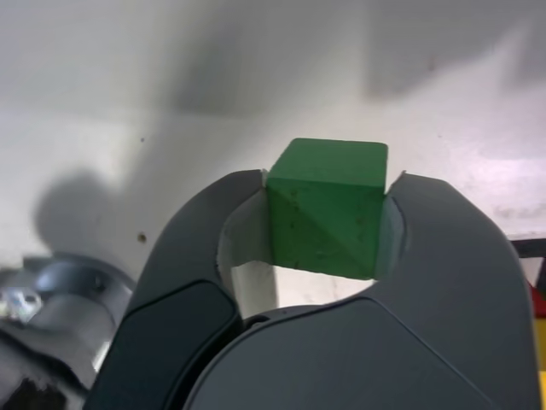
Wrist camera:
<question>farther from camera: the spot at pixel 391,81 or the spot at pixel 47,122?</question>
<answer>the spot at pixel 47,122</answer>
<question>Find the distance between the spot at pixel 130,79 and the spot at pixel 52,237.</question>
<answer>166 mm</answer>
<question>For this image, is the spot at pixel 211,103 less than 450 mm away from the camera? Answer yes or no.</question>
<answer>yes</answer>
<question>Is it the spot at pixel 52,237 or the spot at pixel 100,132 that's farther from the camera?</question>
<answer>the spot at pixel 52,237</answer>
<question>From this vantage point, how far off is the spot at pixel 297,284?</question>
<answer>285 mm</answer>
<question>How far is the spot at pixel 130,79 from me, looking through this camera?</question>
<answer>210 mm</answer>
